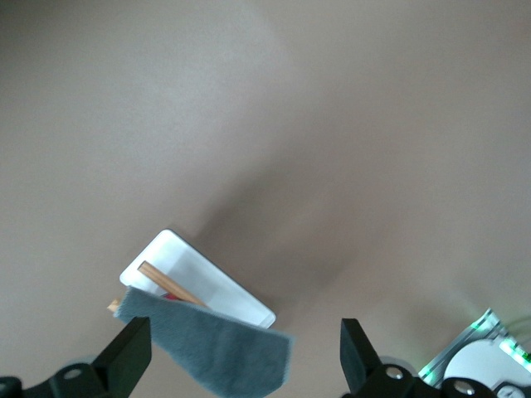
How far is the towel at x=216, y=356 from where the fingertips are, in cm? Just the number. 13.6
